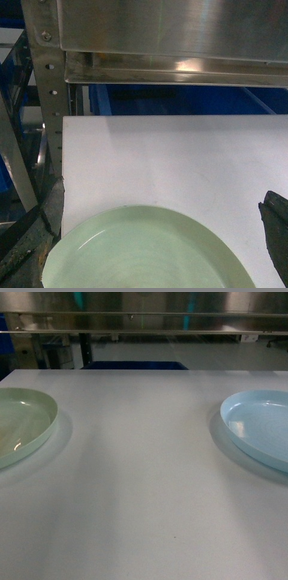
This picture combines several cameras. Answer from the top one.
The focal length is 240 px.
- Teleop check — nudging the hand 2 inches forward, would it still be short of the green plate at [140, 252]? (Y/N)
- Y
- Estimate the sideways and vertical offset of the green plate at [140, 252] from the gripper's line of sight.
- left by 0.3 inches, then down by 5.1 inches
